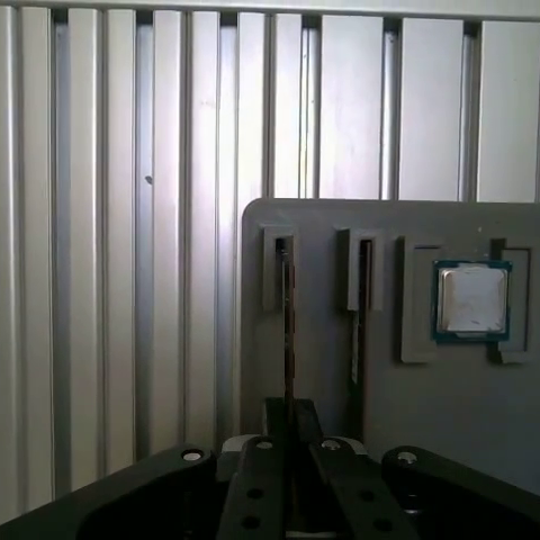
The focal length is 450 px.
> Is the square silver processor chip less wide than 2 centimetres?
Nope.
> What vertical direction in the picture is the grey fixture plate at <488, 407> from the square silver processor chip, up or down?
Down.
